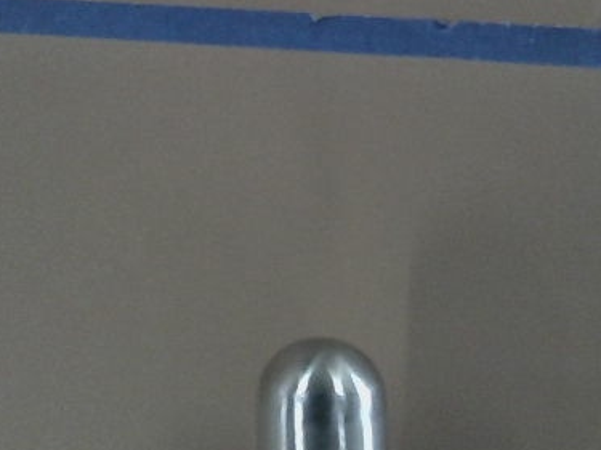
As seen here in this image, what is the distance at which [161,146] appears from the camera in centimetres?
19.3

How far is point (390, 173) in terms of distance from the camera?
0.623ft

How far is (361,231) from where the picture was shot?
190 millimetres

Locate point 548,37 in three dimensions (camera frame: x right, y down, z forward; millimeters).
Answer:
(62, -47, 189)

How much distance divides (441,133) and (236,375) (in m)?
0.081

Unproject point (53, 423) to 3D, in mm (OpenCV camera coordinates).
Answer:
(-65, 52, 195)

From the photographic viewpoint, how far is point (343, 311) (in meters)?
0.190

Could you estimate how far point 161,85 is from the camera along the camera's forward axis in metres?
0.193

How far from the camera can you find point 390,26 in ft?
0.624

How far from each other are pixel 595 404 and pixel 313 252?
0.260 feet

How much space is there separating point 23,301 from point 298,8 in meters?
0.106

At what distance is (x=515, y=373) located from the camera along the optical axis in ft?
0.620

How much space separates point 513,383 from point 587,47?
0.283ft

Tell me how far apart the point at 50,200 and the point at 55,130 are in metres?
0.019

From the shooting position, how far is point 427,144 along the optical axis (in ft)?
0.623

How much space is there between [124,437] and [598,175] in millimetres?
138

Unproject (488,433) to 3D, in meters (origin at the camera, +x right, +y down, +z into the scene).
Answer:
(0.047, 0.052, 0.189)

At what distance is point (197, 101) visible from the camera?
19.3cm
